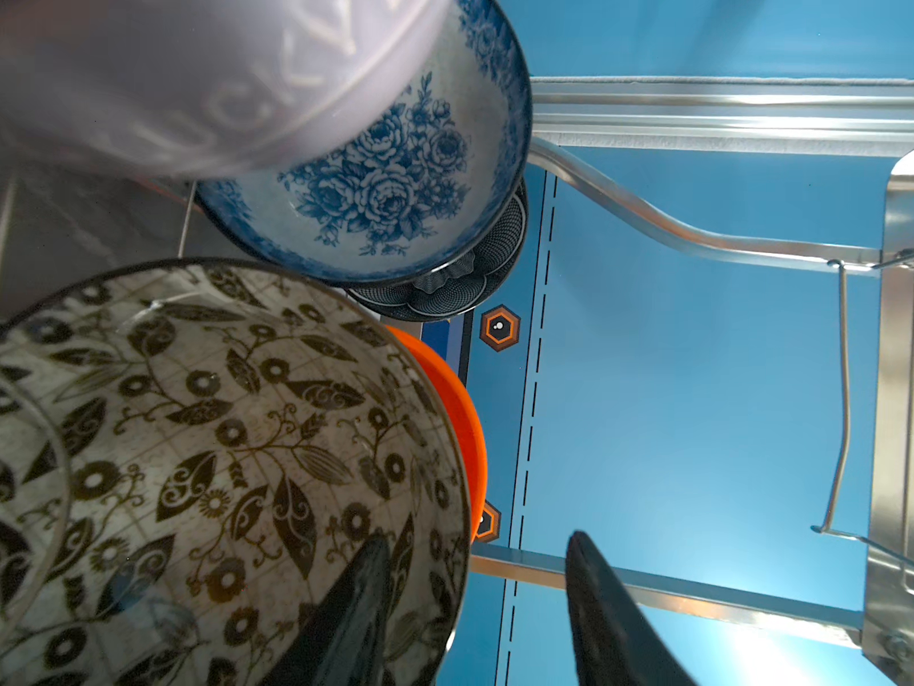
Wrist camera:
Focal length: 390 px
1. Does moving the dish rack located at x=905, y=644 to the image centre require increasing its x-coordinate?
no
2. What sign is the leaf-patterned bowl located at x=257, y=432's horizontal offset from centre if rightward counts as positive, positive or negative?
negative
3. In a selfie-style mirrored version of this photo, is the leaf-patterned bowl located at x=257, y=432 on the left side?
no
